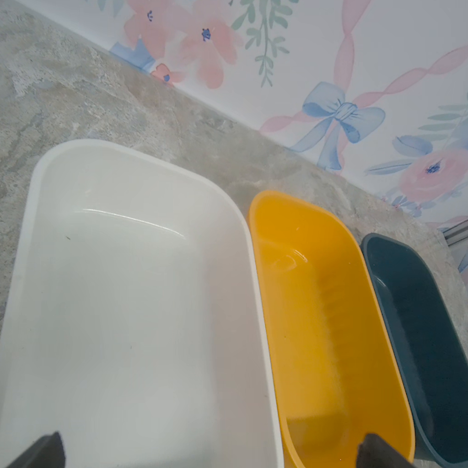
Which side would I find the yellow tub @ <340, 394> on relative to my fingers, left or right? right
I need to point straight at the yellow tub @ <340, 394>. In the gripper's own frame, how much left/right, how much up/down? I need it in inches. 5.7 in to the right; 6.7 in down
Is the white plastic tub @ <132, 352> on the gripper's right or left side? left
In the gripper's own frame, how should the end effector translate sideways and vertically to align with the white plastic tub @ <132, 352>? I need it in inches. 2.2 in to the left; 2.7 in down
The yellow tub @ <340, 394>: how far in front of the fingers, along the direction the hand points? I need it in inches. 7.1 in
